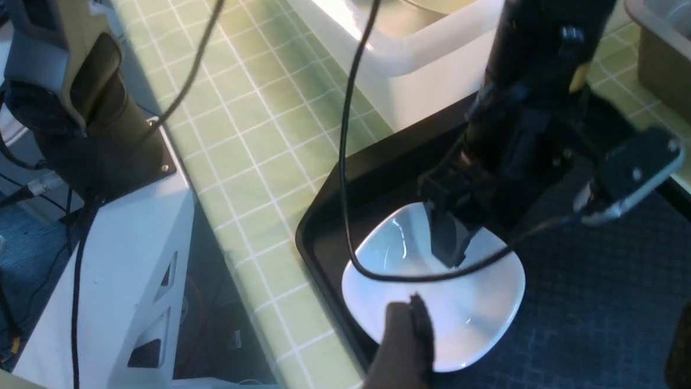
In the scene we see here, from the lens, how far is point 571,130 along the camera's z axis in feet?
0.926

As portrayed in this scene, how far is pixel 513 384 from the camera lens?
0.382 metres

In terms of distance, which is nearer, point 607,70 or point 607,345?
point 607,345

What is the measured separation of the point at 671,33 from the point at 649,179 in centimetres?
21.8

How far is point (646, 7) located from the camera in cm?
43.1

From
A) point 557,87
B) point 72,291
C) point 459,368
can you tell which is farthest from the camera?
point 72,291

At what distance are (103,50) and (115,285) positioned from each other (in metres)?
0.216

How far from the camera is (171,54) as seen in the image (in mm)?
634

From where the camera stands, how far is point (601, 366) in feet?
1.242

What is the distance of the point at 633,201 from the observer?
0.842ft

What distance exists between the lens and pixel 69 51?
40.4 cm

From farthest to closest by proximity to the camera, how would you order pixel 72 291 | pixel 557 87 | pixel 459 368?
pixel 72 291 > pixel 459 368 > pixel 557 87

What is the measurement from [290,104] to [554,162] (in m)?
0.311

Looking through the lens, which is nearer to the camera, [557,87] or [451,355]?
[557,87]

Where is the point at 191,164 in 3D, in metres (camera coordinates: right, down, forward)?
(-0.155, -0.030, 0.542)

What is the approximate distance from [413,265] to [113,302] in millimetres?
284

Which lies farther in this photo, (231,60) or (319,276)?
(231,60)

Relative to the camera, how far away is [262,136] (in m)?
0.544

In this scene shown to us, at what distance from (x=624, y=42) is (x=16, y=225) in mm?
1473

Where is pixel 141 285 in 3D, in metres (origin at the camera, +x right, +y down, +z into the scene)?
(-0.193, 0.086, 0.507)

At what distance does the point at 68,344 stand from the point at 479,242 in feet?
1.234

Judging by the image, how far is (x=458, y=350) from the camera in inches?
15.08

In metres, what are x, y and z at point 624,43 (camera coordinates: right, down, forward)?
(0.275, -0.149, 0.529)
